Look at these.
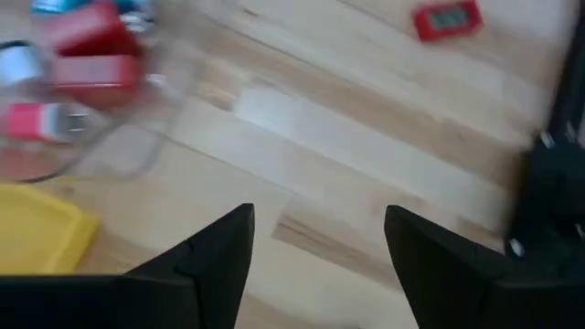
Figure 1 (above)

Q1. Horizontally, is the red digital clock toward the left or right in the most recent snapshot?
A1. Right

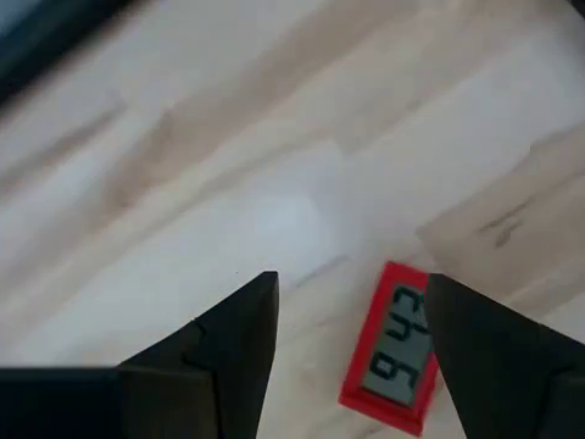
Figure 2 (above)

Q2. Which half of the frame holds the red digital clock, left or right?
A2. Right

